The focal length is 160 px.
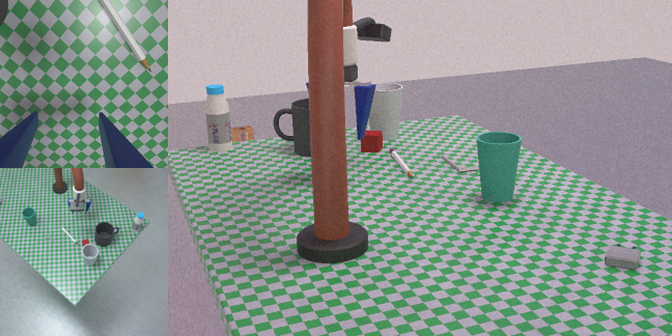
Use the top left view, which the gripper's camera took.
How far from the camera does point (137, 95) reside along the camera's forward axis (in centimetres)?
23.3

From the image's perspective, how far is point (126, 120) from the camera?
0.809 ft

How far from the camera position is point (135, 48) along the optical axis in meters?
0.200

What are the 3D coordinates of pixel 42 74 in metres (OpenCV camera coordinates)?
(-0.058, -0.013, 0.216)

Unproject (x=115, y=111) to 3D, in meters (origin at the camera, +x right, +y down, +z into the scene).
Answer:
(0.047, 0.042, 0.241)

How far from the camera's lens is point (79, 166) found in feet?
0.904

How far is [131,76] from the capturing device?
0.729ft

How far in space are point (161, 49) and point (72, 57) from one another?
4.53 inches

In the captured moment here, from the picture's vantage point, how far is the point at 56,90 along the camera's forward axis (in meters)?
0.225

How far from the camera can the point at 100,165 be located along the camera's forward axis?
27.7 centimetres

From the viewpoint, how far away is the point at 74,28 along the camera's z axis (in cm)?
19.7

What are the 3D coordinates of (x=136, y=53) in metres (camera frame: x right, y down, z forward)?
(0.066, -0.039, 0.203)

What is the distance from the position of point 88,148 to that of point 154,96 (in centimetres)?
13.3

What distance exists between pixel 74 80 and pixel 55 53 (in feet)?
0.150

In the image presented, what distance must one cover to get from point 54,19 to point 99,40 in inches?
2.38

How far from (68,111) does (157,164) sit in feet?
0.597

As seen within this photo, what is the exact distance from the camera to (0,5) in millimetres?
167
